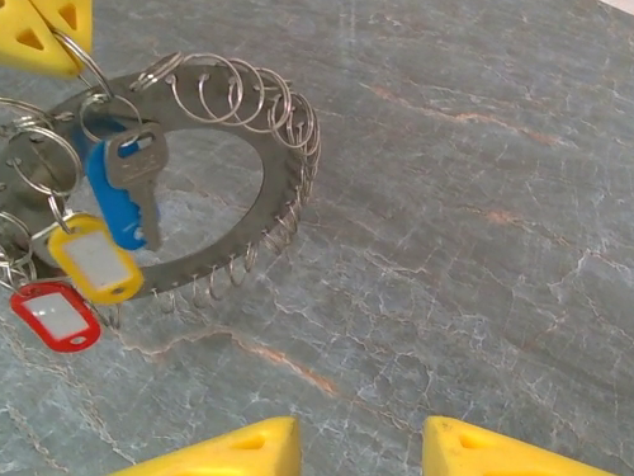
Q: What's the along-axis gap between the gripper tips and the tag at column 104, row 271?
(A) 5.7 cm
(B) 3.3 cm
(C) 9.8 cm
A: C
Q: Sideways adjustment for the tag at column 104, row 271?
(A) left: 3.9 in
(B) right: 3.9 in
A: A
